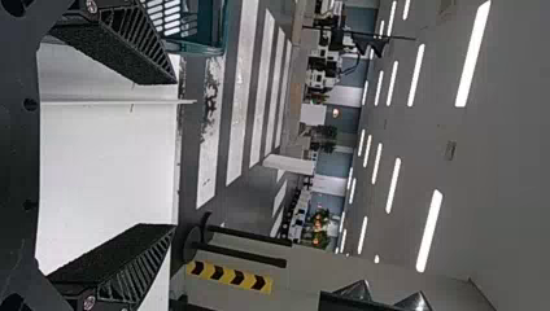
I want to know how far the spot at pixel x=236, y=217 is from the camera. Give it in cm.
It's about 395.5 centimetres away.

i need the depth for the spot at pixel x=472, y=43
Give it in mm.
The camera is 3495 millimetres from the spot at pixel x=472, y=43.

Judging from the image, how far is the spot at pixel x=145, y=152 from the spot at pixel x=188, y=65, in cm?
Straight line: 171.7 centimetres.

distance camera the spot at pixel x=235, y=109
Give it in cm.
Roughly 318.2 centimetres.

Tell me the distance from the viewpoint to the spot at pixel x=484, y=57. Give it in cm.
Around 323.3 centimetres.

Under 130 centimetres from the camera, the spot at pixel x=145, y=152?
yes

